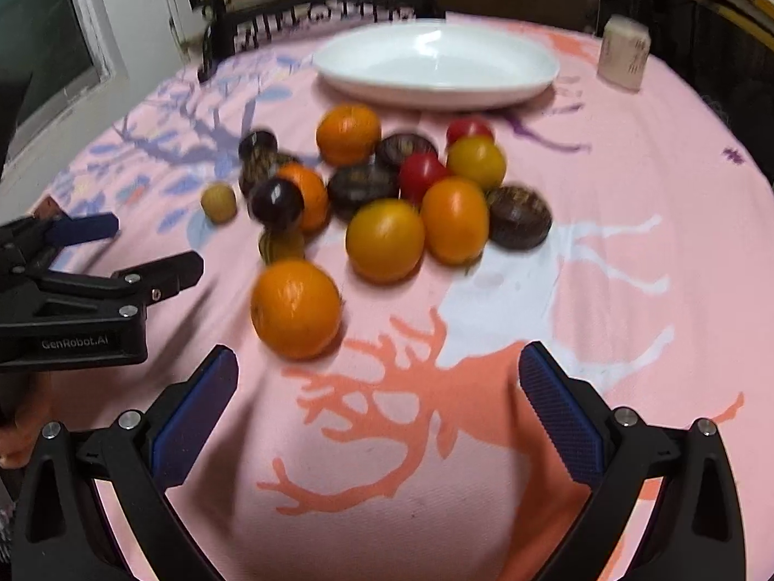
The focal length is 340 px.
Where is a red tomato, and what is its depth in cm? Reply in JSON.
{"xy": [422, 170], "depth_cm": 18.1}
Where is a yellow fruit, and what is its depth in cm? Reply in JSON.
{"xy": [386, 234], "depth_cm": 14.7}
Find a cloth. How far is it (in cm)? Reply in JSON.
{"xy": [392, 470], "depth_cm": 10.6}
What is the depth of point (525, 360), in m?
0.11
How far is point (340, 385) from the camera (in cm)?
13.3
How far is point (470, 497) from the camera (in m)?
0.10
